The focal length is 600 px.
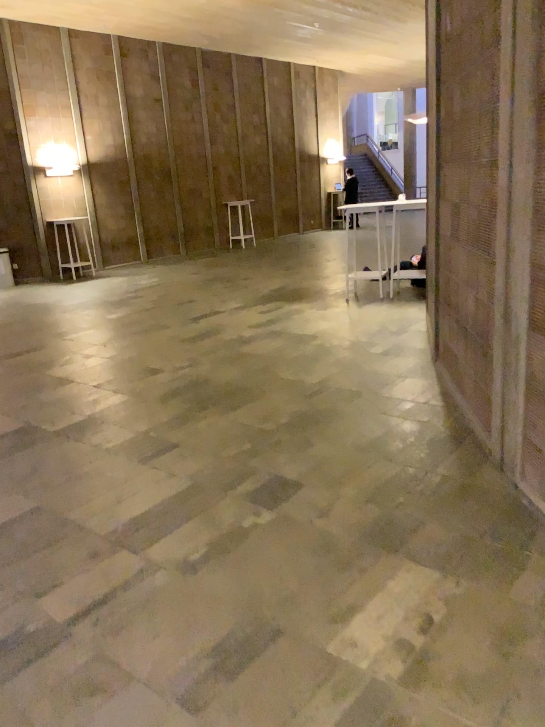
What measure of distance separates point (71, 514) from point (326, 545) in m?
1.32

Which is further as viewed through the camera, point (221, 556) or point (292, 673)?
point (221, 556)

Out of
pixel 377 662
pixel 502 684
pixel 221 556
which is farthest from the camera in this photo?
pixel 221 556

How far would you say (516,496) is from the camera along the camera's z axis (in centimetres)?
286

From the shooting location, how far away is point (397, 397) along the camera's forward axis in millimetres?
4258

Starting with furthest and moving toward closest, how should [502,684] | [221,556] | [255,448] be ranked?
[255,448]
[221,556]
[502,684]

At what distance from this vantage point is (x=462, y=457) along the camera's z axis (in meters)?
3.33

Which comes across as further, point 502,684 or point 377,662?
point 377,662

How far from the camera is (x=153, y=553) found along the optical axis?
265cm

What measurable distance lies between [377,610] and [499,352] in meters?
1.42

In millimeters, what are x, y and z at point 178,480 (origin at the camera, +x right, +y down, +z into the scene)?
(-507, 683, 3312)

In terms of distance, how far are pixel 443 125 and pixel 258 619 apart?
2.95m

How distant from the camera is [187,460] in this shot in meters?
3.55

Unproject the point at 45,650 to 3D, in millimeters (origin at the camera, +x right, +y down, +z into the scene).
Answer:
(-798, 1042, 2133)

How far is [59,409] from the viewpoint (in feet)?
14.9

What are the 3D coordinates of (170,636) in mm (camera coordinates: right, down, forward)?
(-360, 1001, 2154)

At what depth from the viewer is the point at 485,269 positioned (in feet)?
10.8

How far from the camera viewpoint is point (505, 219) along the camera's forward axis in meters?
2.75

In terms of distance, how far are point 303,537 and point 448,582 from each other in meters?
0.66

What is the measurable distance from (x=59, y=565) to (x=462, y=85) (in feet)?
10.6

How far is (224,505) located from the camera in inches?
119

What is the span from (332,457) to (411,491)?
57 cm
